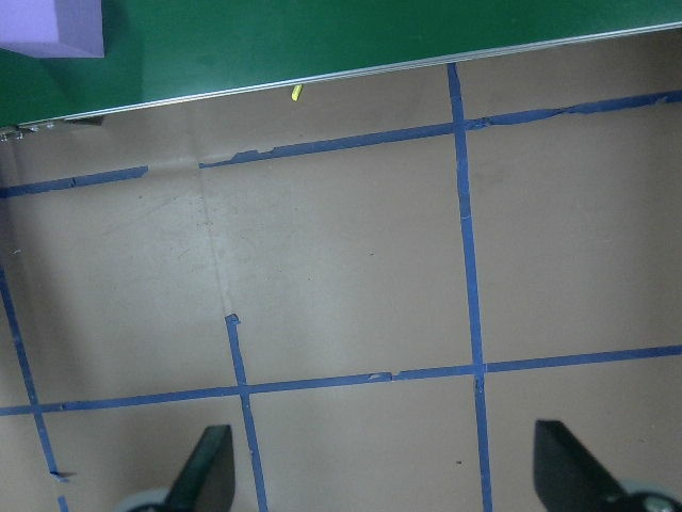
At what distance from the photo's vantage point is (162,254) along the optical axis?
0.504 meters

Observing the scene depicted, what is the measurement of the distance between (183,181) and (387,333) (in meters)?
0.254

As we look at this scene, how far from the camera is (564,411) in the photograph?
0.505m

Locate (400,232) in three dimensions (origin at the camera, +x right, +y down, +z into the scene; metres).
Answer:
(0.054, -0.023, 0.482)

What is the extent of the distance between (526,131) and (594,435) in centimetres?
31.8

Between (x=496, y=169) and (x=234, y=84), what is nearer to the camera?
(x=234, y=84)

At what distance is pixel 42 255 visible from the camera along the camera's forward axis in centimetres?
51.3

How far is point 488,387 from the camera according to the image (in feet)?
1.661

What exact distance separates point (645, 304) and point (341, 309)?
296mm

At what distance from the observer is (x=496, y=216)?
0.472 metres

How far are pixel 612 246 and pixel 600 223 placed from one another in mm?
26

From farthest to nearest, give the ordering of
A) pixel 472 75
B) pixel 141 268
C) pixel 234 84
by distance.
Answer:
pixel 141 268 → pixel 472 75 → pixel 234 84

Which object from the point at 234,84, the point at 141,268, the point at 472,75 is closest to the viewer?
the point at 234,84

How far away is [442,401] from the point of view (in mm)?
513

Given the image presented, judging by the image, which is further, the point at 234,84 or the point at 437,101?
the point at 437,101

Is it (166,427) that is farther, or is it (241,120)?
(166,427)

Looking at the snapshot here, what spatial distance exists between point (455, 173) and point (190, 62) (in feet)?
0.825

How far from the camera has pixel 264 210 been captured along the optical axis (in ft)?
1.598

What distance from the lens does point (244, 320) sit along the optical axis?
0.511m

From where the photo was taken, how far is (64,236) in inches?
19.98

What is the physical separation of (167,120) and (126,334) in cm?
22.9

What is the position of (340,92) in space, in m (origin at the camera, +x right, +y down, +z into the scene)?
(-0.005, -0.152, 0.460)

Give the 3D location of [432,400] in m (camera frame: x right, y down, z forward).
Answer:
(0.090, 0.151, 0.513)
